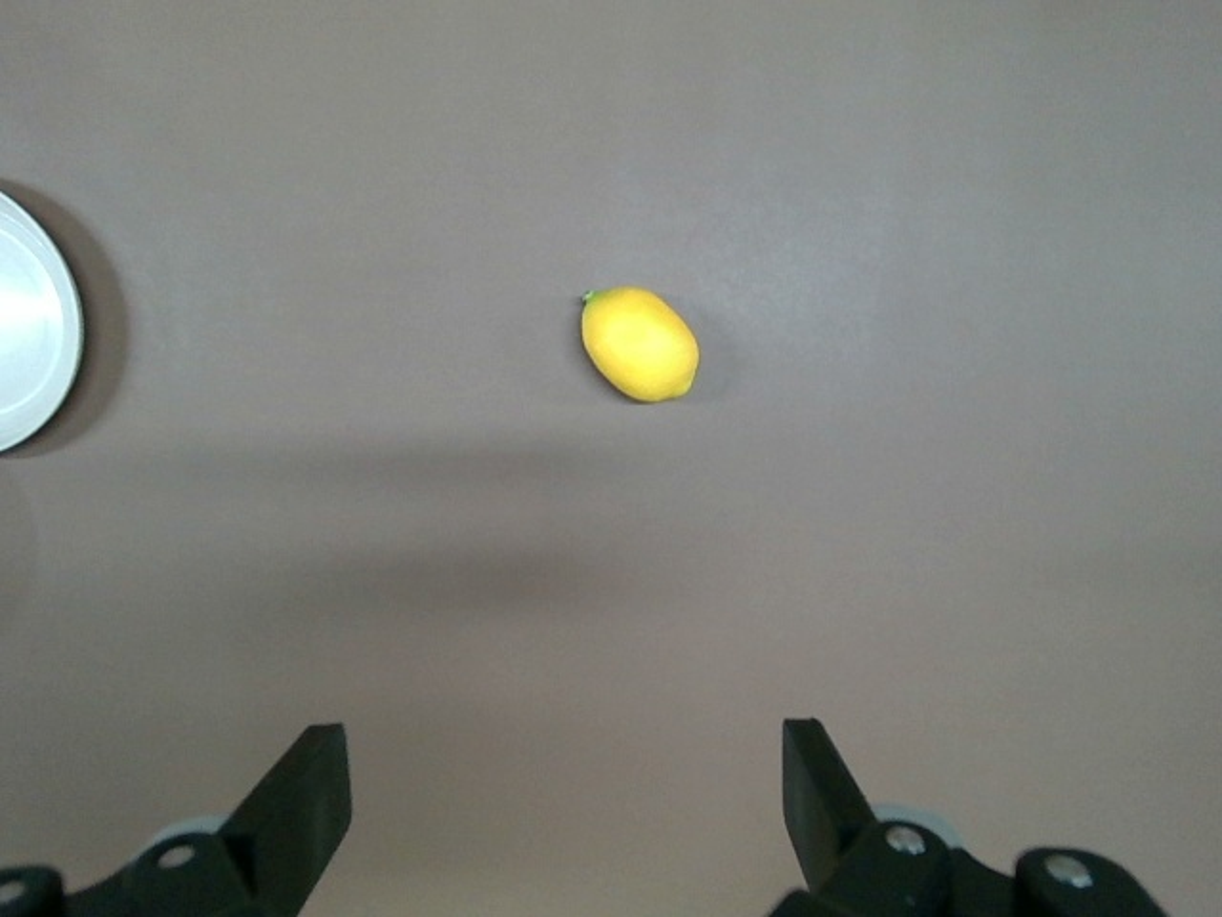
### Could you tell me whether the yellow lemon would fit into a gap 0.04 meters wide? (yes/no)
No.

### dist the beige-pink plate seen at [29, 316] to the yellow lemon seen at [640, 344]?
0.428 meters.

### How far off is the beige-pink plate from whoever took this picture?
0.511 meters.

